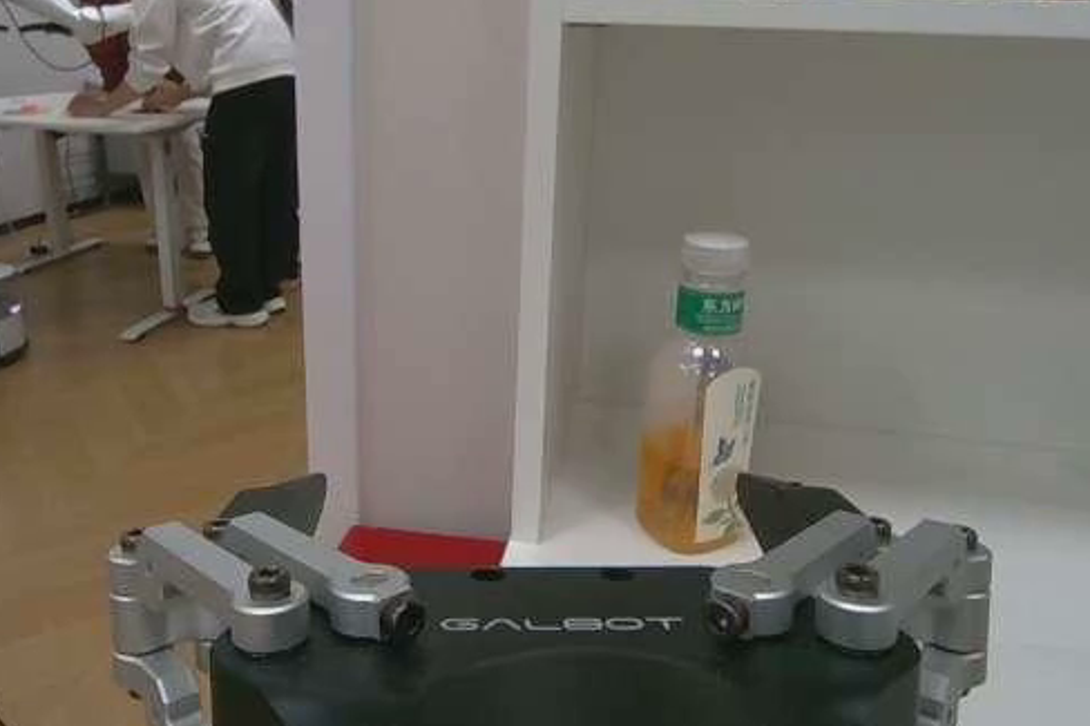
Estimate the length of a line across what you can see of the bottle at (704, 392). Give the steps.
Real span ≈ 6.8 cm
Edges: (648, 386), (759, 399)
Span in the image = √((759 − 648)² + (399 − 386)²) = 112 px
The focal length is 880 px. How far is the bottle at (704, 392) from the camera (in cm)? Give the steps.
Distance from the camera = focal length × real span / span in the image = 880 × 6.8 / 112 = 53.4 cm
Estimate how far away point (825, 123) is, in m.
0.691
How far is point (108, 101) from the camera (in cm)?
309.4
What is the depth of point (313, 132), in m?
0.769
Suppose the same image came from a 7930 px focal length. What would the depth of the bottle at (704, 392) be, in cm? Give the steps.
Distance from the camera = focal length × real span / span in the image = 7930 × 6.8 / 112 = 481.5 cm
